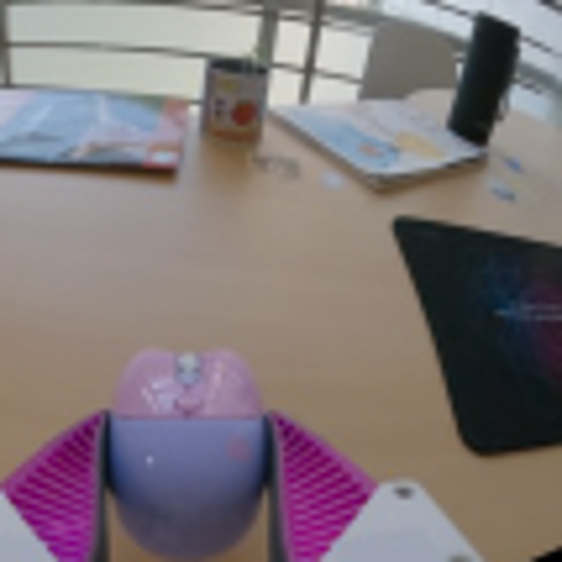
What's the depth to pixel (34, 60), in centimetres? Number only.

157.9

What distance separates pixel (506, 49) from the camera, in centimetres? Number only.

58.2

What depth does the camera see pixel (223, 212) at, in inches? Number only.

15.3

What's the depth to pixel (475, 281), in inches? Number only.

15.2

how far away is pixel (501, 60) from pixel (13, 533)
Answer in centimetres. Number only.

76.6

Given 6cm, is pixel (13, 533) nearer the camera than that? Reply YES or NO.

NO

